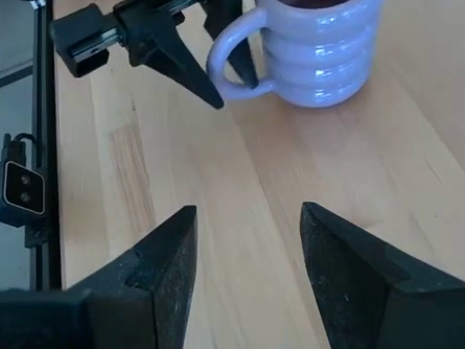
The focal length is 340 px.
In this image, the lilac mug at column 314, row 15 sits on the gripper's right.
Looking through the camera, the lilac mug is about 20.8 centimeters away.
Centering the tool tip on the handle calls for a sideways translation of 1.1 centimeters right.
Viewed through the wrist-mounted camera, the handle is displaced vertically from the gripper's boresight by 6.6 centimeters up.
The approach-axis offset between the TCP and the handle is 14.7 centimeters.
In gripper coordinates, the vertical delta from the gripper's pointing axis to the lilac mug is 6.9 centimeters up.
